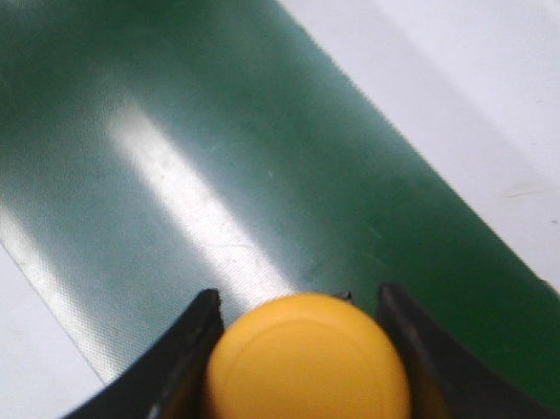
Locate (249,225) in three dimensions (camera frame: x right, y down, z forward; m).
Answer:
(-0.012, 0.006, 0.202)

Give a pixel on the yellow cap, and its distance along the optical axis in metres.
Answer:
[306, 377], 0.088 metres

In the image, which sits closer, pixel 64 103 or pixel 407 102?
pixel 64 103

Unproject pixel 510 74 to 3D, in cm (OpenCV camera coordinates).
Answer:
(13.2, -7.7, 29.0)

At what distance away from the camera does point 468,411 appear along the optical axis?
6.8 cm

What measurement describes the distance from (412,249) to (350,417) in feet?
0.396

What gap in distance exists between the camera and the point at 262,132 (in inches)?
8.26

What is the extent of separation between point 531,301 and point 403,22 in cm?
18.0

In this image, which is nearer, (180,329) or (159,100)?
(180,329)

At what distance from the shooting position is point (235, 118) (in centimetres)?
21.1

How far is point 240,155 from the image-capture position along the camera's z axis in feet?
0.682

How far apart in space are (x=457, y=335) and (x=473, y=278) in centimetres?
2.2

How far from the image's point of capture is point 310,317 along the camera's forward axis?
0.302 feet

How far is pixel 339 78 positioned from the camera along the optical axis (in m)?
0.214

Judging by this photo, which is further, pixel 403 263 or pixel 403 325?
pixel 403 263

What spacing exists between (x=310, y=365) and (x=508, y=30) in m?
0.277

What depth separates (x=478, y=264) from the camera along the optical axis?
196mm

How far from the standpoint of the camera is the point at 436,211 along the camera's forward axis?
20.1cm
